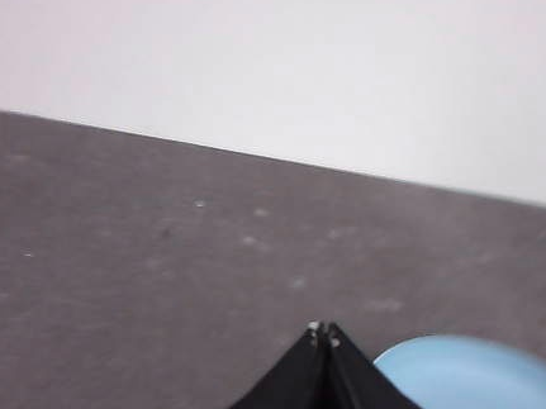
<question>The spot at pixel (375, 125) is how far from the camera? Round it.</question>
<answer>80 centimetres</answer>
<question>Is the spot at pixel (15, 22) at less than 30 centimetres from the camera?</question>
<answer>No</answer>
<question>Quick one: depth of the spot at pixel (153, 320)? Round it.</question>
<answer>40 centimetres</answer>
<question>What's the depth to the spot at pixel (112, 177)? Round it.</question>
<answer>62 centimetres</answer>
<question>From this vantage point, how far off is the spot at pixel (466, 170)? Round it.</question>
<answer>84 centimetres</answer>
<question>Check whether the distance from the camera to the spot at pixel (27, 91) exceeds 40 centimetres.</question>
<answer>Yes</answer>
